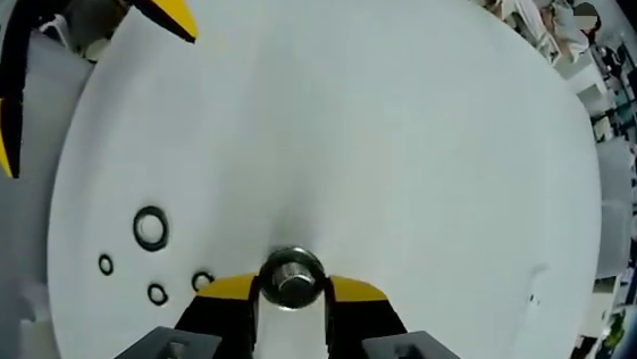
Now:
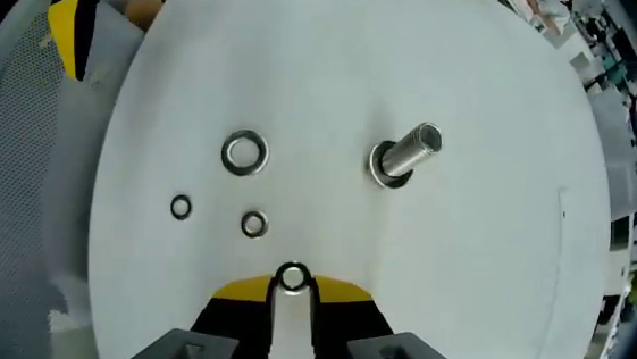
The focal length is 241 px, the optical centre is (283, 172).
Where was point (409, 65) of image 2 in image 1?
[361, 129]
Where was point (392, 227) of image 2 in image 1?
[285, 323]
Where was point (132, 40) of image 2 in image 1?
[79, 77]
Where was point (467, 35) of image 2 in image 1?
[462, 78]
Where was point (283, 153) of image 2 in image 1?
[184, 236]
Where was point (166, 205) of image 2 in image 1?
[96, 259]
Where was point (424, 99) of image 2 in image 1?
[367, 180]
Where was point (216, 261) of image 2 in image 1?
[131, 314]
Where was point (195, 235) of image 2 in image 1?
[116, 290]
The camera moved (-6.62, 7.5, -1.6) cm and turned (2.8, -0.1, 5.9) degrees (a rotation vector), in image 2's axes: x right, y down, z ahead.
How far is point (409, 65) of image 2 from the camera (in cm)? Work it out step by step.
In image 1: (361, 129)
Lens distortion: too large to triangulate
Depth ~ 19.8 cm
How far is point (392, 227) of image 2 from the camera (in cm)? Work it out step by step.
In image 1: (285, 323)
Lens distortion: too large to triangulate
Depth ~ 16.1 cm
